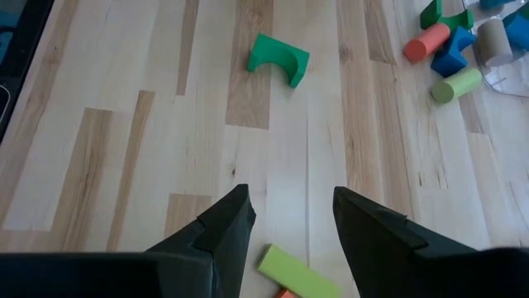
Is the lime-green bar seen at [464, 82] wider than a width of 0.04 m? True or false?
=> False.
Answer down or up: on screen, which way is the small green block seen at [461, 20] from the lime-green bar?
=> Up.
